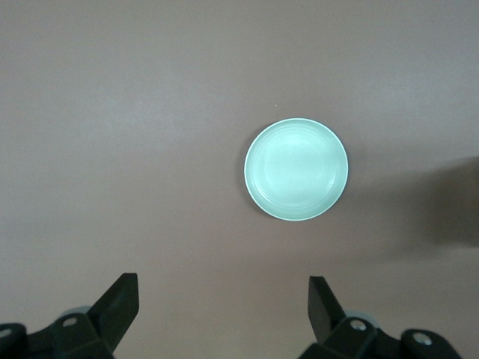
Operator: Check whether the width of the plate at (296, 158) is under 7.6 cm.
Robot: No
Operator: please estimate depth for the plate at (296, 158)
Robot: The plate at (296, 158) sits about 54.2 cm away.
